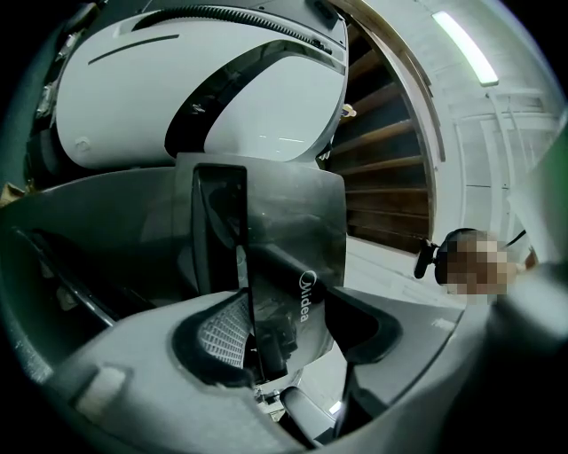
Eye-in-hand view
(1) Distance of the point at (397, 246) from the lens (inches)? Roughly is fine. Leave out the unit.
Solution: 55
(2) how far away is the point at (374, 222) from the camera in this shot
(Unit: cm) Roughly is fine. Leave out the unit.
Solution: 153
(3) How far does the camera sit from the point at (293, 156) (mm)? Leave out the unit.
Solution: 430
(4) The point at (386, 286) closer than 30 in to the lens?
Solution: No
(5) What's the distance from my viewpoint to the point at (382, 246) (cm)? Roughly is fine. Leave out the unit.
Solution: 151
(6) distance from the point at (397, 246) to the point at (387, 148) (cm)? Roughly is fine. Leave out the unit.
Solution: 118
